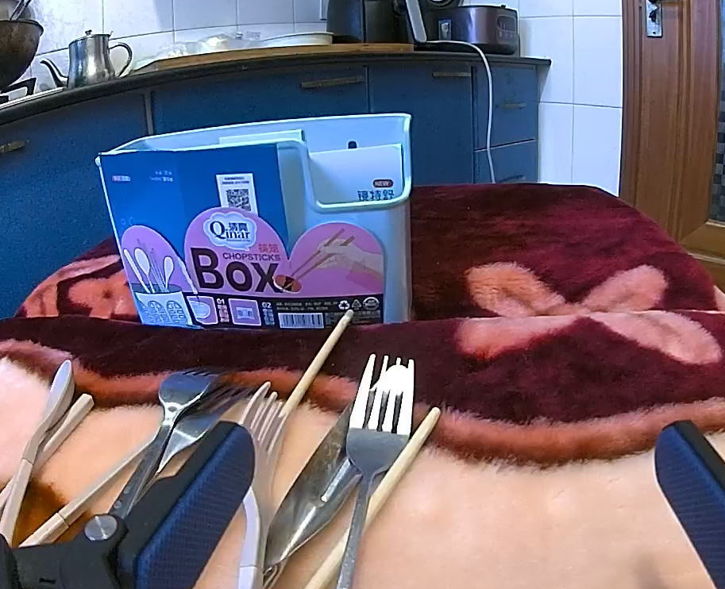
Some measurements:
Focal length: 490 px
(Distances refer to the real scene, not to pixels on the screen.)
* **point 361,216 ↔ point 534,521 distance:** 167mm
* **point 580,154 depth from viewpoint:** 1411mm
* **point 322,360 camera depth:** 233mm
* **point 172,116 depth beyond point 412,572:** 563mm
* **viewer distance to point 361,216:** 247mm
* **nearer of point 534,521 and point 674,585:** point 674,585
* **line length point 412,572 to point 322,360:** 121mm
